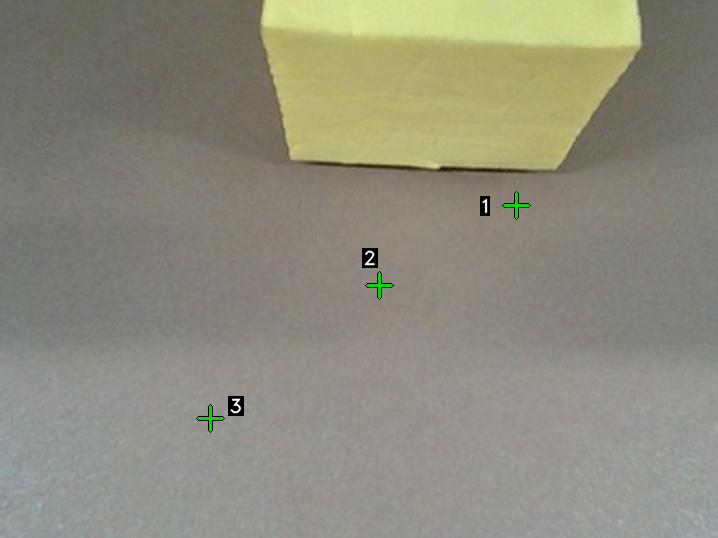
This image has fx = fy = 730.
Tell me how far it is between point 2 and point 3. Looks like 49 mm.
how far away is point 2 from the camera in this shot Estimated at 173 mm.
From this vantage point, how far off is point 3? Depth: 168 mm.
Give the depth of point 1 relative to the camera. 177 mm from the camera.
